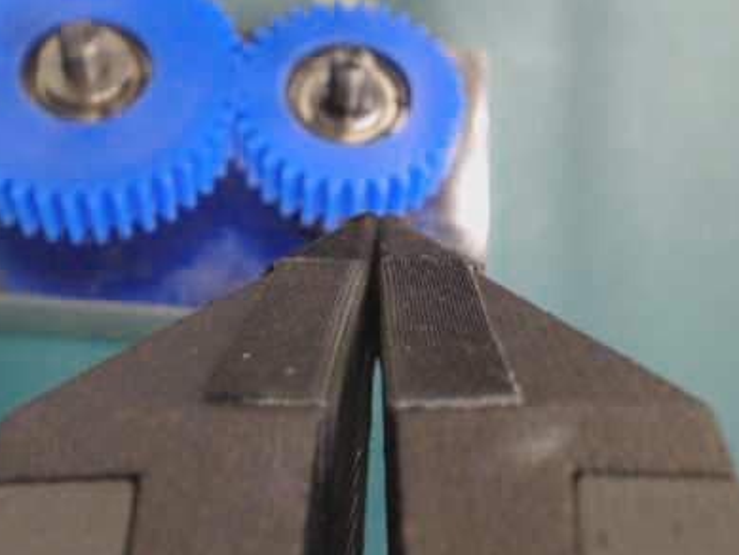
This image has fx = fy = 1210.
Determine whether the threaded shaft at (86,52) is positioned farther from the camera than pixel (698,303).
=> nope
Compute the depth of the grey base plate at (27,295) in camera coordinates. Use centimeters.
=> Estimated at 32.3 cm.
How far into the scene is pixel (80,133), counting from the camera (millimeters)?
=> About 300 mm.
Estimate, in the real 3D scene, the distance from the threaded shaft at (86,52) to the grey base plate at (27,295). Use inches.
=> Roughly 2.7 in in a straight line.
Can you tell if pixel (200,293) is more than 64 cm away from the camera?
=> nope
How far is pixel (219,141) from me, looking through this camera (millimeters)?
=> The depth is 307 mm.
